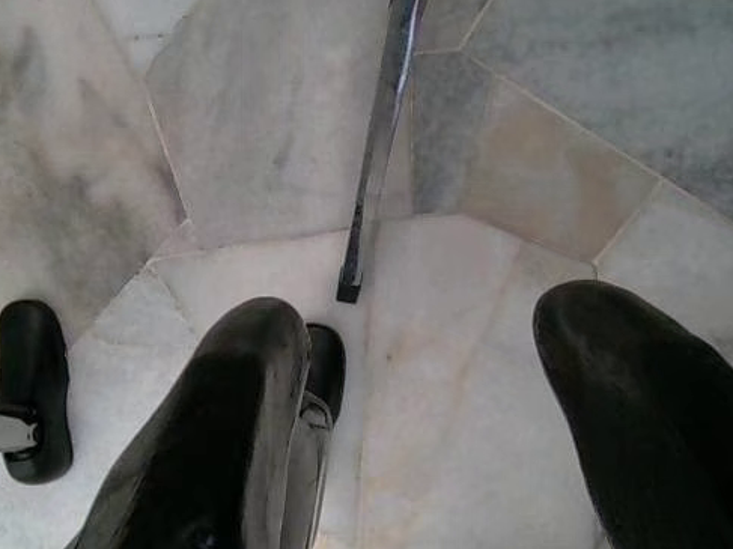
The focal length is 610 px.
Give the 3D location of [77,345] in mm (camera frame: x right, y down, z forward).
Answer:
(-310, 76, 632)

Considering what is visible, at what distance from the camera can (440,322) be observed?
2.125 feet

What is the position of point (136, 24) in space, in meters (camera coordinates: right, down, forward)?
(-0.242, -0.263, 0.630)

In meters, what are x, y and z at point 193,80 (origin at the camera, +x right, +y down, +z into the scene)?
(-0.182, -0.204, 0.633)

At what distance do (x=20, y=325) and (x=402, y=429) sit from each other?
414 mm

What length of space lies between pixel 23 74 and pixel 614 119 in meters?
0.625

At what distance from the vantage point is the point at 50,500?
0.634 m

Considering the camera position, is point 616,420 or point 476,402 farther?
point 476,402

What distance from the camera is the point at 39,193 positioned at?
0.629 m

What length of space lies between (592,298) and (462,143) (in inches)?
22.41

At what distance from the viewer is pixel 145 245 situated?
63.4 cm

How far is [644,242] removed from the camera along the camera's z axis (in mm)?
657

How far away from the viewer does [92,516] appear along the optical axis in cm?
5.8

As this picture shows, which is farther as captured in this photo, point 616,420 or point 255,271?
point 255,271

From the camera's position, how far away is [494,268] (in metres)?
0.649

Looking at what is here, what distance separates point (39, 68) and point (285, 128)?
26.9 centimetres

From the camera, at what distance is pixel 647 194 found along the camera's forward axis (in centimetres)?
65.7

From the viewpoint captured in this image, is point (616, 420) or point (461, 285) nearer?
point (616, 420)

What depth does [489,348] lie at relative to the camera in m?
0.650

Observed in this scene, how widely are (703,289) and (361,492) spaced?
16.56 inches

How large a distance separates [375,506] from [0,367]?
1.374ft
